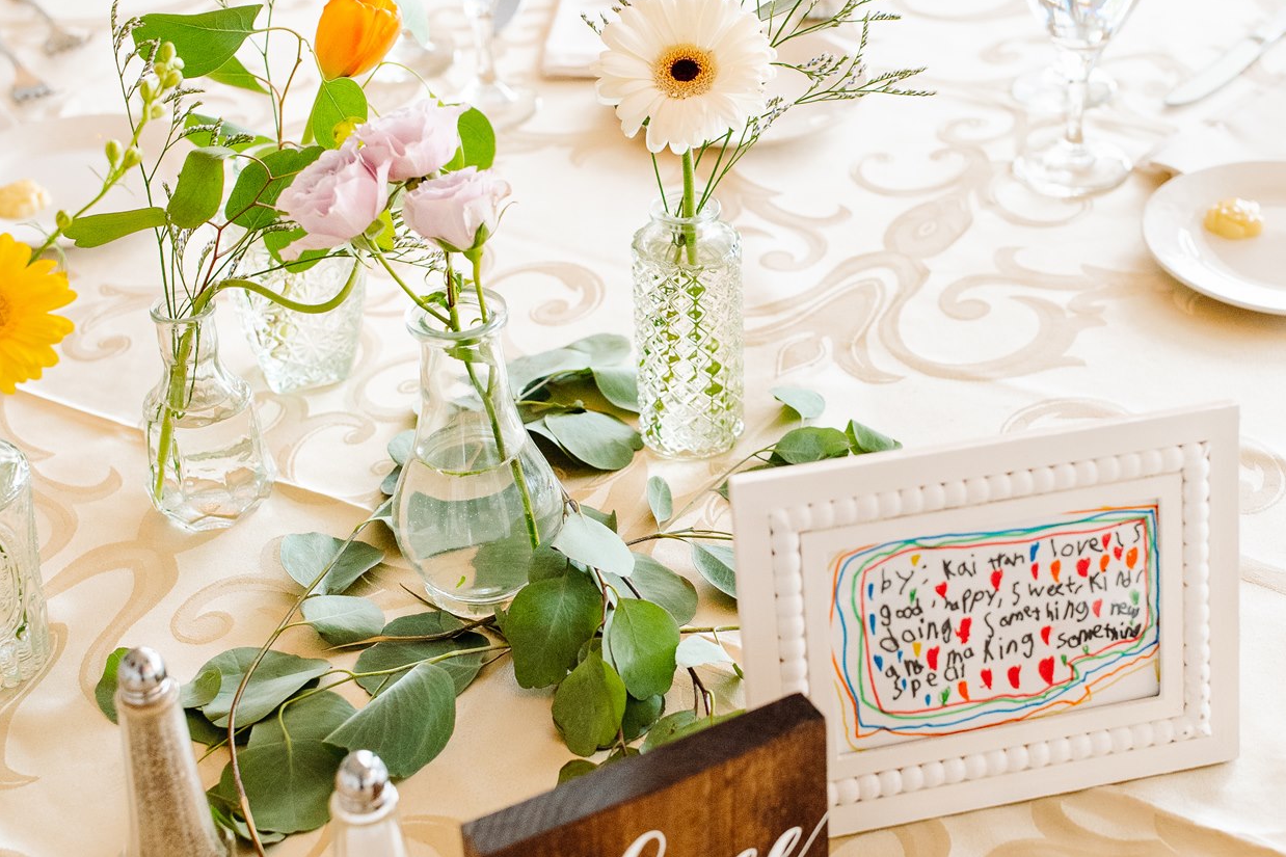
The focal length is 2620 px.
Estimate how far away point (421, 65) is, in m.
1.618
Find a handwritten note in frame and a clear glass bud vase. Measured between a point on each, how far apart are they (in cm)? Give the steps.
Handwritten note in frame: at (1000, 611), depth: about 105.1 cm
Clear glass bud vase: at (471, 467), depth: about 114.1 cm
Gap in the image plane: about 22.6 cm
Depth gap = 114.1 - 105.1 = 9.0 cm
Total distance = sqrt(gap in the image plane^2 + depth gap^2) = sqrt(22.6^2 + 9.0^2) = 24.3 cm
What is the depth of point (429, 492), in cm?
115.1
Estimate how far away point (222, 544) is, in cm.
123.5
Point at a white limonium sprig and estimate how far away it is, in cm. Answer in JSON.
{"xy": [741, 10], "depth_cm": 110.0}
